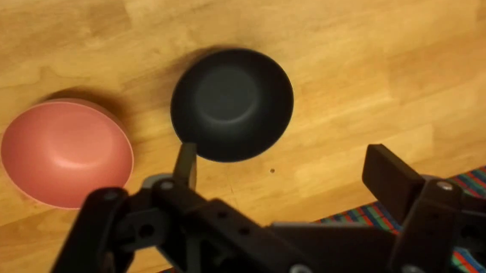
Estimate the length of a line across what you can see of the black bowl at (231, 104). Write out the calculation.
Actual size ≈ 16.5 cm
Edge pixels: (188, 68), (276, 141)
Apparent size = √((276 − 188)² + (141 − 68)²) = 114 px
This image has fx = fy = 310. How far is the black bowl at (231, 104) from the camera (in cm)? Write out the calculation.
Distance = focal length × actual size ÷ apparent size = 310 × 16.5 ÷ 114 = 44.9 cm
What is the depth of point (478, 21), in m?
0.498
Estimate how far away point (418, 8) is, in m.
0.477
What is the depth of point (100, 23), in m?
0.427
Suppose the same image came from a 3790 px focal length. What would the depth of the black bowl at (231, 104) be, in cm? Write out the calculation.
Distance = focal length × actual size ÷ apparent size = 3790 × 16.5 ÷ 114 = 548.6 cm
